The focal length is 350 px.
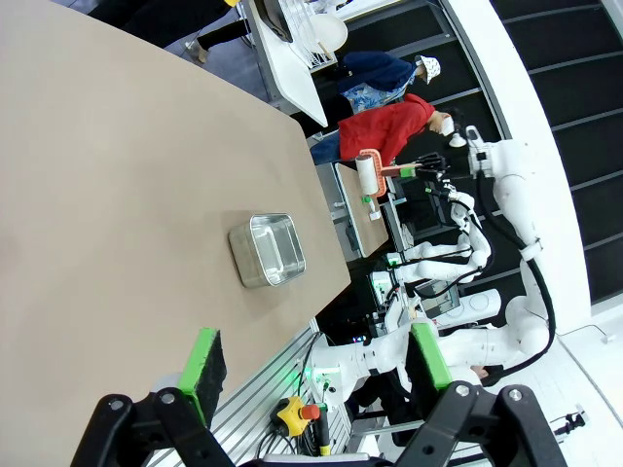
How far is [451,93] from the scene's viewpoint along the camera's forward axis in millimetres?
3940

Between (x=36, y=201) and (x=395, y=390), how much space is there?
2303mm

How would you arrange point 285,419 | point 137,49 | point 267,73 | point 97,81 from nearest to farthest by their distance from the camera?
point 97,81 → point 137,49 → point 285,419 → point 267,73

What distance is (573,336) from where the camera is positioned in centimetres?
358.2

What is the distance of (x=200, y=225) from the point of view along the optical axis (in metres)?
0.532

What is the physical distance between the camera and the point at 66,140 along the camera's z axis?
0.327 metres

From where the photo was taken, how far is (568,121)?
3.368 meters

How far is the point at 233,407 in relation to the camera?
669 mm

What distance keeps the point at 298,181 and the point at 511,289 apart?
413.8 cm

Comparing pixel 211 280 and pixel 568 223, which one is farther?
pixel 568 223

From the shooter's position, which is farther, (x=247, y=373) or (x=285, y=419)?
(x=285, y=419)

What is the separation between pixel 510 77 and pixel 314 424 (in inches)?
171.88

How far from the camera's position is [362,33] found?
418.6cm

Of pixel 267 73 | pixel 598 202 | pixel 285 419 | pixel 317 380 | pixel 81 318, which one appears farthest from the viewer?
pixel 598 202

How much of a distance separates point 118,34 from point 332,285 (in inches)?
32.04

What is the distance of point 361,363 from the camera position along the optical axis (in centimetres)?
99.2

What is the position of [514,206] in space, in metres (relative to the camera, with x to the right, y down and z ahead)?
(0.460, -0.073, 0.705)

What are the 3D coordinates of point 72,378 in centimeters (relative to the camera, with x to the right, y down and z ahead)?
(-22.6, 13.3, 26.4)

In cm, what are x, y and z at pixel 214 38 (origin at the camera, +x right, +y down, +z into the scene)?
(-69.7, -146.3, 222.9)

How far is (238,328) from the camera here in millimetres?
543

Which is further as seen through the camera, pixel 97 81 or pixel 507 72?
pixel 507 72

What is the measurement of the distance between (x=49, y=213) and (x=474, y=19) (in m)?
4.895

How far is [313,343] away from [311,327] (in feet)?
0.193
